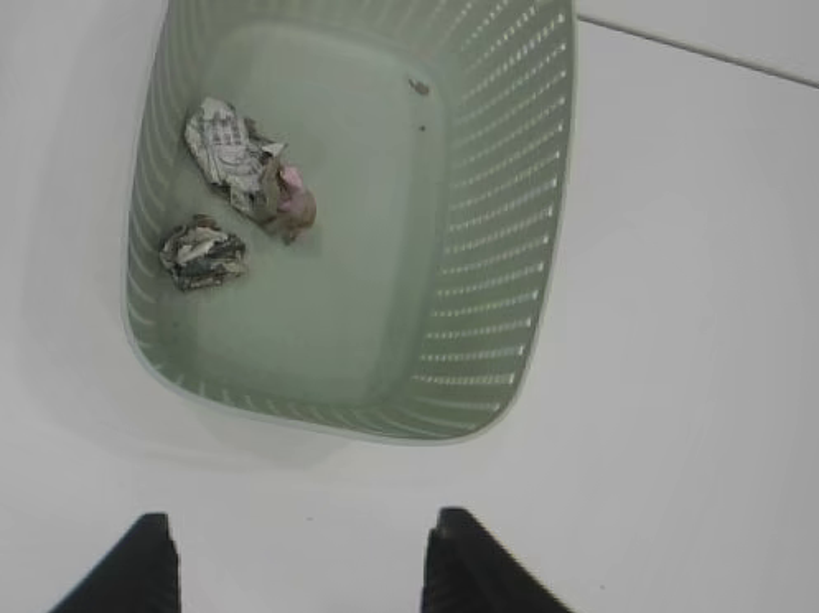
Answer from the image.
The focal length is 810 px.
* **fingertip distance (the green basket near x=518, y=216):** 25 cm.
